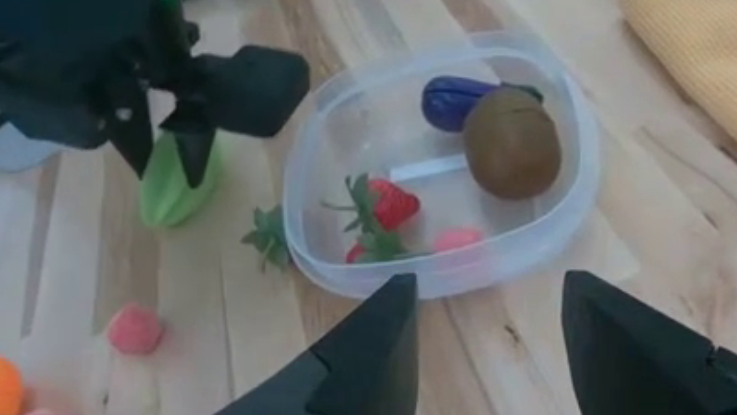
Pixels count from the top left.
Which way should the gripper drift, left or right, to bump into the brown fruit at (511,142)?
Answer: Right
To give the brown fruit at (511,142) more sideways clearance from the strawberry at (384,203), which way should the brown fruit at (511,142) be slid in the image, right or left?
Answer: Right
